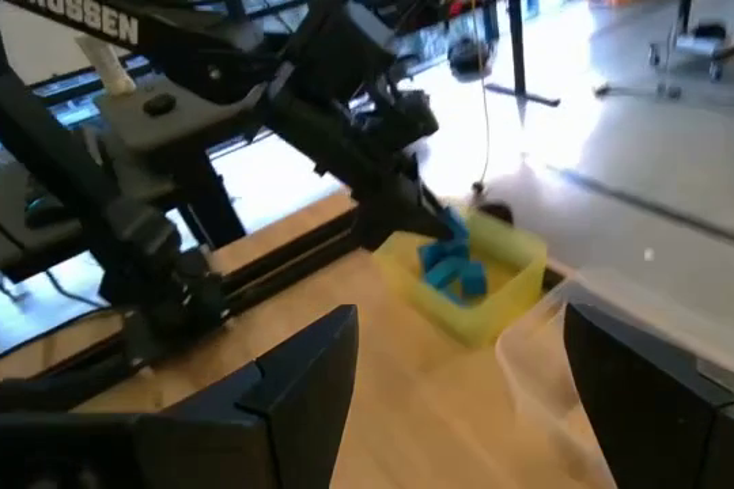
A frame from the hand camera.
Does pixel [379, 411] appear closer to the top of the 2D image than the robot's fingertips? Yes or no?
No.
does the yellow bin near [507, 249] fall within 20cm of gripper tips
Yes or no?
No.
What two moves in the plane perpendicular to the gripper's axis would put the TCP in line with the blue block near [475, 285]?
The gripper should go 1.9in to the right and 6.7in down.
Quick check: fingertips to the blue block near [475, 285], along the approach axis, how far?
About 14.6in, forward only.
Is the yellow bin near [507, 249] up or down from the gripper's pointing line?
You'd move down.
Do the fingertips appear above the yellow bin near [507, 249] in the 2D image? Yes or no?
No.
